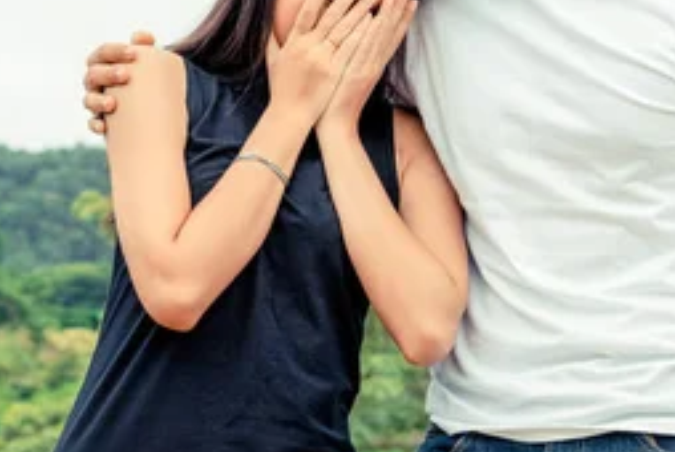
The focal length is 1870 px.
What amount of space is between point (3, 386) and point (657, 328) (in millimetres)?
17921

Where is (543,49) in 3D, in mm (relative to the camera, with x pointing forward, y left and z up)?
(1851, -202, 173)

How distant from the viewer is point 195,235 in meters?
1.70

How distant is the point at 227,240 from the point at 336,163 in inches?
6.4

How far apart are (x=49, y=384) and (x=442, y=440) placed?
58.4ft

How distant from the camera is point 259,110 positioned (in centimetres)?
187

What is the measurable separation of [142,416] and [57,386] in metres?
17.6

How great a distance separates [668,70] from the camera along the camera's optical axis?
70.8 inches

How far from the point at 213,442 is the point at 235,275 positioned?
16 centimetres

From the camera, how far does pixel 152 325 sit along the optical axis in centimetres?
178

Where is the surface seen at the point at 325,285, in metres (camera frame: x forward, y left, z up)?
(1.81, 0.01, -0.06)

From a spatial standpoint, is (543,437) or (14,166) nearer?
(543,437)

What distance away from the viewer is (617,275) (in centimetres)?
182

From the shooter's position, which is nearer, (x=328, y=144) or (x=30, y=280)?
(x=328, y=144)

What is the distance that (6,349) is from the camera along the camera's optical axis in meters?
19.7

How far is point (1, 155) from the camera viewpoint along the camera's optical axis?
23.0 meters

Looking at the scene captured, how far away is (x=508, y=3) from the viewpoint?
6.20 ft

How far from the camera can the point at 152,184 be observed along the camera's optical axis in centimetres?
175

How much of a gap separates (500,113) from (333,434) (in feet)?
1.17

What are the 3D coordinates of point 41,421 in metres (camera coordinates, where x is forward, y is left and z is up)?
(17.25, 2.74, -1.81)
